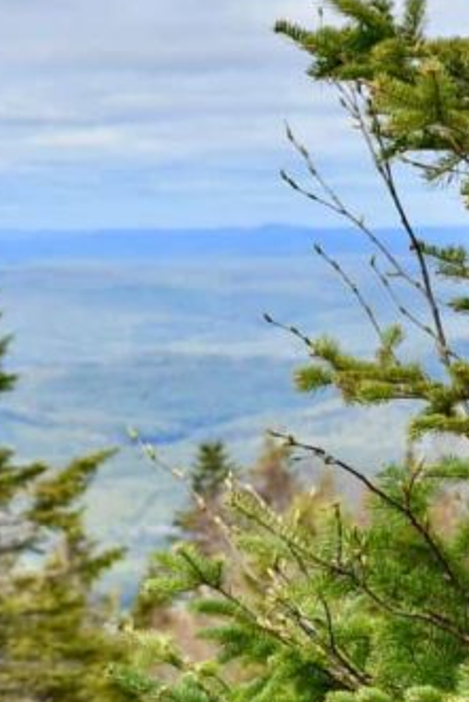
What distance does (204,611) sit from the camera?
3.43m

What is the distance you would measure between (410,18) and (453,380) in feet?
3.07

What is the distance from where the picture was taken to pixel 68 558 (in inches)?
1592

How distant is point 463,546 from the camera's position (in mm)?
3401

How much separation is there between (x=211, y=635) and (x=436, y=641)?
54 centimetres

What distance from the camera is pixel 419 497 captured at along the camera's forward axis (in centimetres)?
338

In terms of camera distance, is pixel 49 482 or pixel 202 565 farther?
pixel 49 482

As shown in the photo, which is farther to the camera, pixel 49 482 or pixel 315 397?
pixel 49 482

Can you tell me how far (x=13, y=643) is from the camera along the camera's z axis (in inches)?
1267

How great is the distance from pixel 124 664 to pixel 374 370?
1.11 metres

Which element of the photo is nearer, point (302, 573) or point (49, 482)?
point (302, 573)

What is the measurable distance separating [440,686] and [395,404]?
2.31 feet

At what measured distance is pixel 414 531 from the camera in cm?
343

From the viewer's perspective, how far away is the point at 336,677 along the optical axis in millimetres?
3453

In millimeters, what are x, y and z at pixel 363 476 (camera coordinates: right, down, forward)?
(270, 261, 3150)

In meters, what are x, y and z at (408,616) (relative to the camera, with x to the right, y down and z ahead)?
(0.38, 0.58, 3.29)

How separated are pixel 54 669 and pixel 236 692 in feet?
94.6

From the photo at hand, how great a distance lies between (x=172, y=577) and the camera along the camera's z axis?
344cm

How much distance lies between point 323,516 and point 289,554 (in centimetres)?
13

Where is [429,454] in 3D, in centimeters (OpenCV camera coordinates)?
(46, 25, 357)

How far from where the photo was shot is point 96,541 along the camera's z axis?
42316 mm
